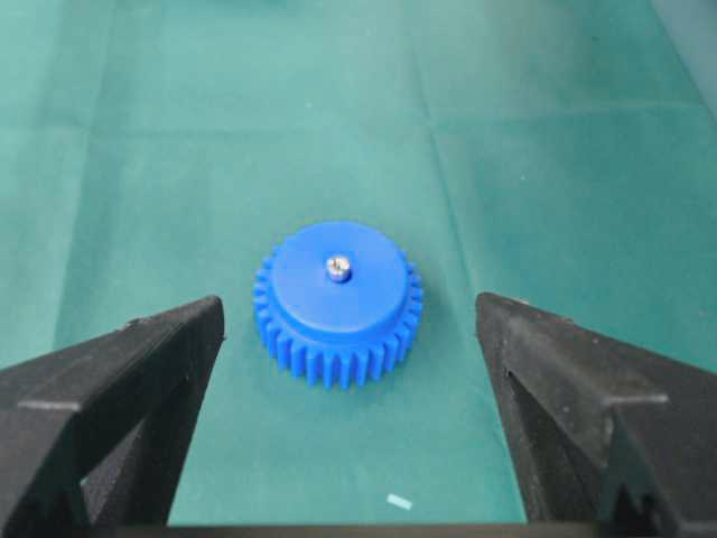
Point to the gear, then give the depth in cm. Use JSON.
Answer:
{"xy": [337, 304], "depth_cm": 37.8}

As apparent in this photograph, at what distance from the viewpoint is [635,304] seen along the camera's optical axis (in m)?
0.433

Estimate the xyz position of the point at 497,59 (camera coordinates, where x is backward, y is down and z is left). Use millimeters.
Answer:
(-556, -168, -110)

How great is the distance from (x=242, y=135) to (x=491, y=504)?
290 millimetres

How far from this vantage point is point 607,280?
1.453 feet

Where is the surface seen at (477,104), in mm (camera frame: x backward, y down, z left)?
(-526, -126, -90)

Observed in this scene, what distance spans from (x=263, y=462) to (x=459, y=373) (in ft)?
0.382

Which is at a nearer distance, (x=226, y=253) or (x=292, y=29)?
(x=226, y=253)

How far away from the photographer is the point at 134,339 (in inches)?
4.48

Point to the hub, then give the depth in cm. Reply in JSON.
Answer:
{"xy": [338, 268], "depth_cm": 38.6}

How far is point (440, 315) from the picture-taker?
16.64 inches

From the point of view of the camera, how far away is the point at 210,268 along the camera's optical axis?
43.5 cm

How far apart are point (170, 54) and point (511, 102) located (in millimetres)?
253

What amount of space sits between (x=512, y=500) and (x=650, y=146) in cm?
28.5

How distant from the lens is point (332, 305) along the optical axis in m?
0.378

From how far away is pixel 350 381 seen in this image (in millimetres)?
395

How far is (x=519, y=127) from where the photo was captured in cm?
51.6

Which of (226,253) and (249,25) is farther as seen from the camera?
(249,25)

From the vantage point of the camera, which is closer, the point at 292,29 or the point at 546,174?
the point at 546,174
